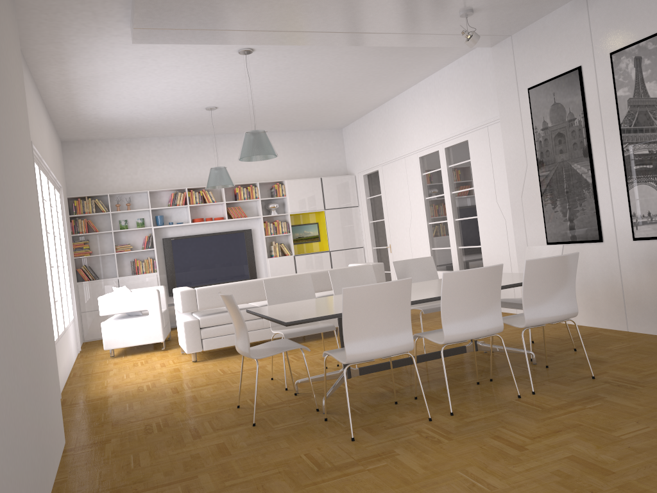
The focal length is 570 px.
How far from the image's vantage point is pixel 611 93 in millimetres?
5394

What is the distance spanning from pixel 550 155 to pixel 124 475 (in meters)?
5.14

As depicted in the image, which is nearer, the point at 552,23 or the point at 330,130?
the point at 552,23

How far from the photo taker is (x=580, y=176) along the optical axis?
5.84 m

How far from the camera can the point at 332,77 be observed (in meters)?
8.07

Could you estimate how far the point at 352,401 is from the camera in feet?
14.0

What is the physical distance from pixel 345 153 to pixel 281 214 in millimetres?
1935

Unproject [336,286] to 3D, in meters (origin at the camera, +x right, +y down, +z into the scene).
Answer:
(0.08, 0.51, 5.53)

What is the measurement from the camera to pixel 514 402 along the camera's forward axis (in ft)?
12.5

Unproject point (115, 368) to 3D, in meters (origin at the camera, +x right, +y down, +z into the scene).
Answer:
(-2.56, 1.61, 6.84)

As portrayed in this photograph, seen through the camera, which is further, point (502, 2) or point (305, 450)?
point (502, 2)

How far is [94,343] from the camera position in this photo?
369 inches

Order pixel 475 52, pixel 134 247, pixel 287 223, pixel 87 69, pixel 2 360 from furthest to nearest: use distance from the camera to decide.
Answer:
pixel 287 223
pixel 134 247
pixel 475 52
pixel 87 69
pixel 2 360

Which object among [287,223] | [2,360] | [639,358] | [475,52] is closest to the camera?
[2,360]

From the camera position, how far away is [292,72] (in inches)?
299

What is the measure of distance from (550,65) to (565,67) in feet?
0.74

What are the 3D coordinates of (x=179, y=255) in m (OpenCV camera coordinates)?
(-2.73, 0.39, 10.45)

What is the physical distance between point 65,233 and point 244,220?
3.43m

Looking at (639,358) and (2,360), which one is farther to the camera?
(639,358)

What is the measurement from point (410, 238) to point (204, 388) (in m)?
5.26

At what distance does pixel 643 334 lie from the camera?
5.30 meters

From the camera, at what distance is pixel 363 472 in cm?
296

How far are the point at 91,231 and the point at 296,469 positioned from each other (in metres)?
8.10
